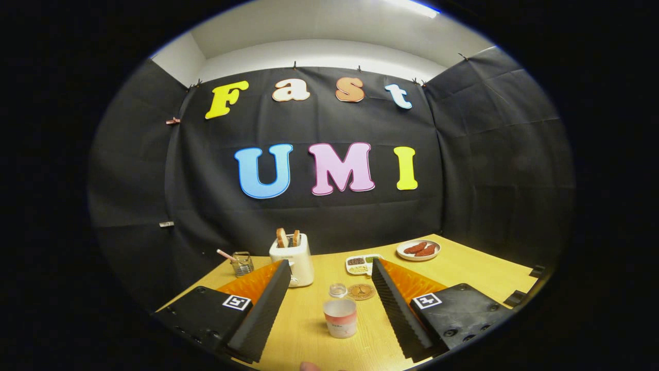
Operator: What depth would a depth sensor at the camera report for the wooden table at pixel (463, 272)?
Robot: 14.9 inches, roughly.
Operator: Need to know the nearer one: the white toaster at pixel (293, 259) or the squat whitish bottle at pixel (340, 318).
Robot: Should be the squat whitish bottle.
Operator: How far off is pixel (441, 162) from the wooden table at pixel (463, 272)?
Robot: They're about 38.2 inches apart.
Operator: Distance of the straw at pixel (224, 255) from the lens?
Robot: 17.8 inches from the camera.
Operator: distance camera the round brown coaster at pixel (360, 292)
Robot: Its depth is about 16.0 inches.
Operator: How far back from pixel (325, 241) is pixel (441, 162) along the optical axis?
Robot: Pixel (441, 162) is farther by 9.0 inches.
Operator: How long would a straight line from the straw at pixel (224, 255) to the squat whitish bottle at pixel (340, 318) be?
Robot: Roughly 17.8 inches.
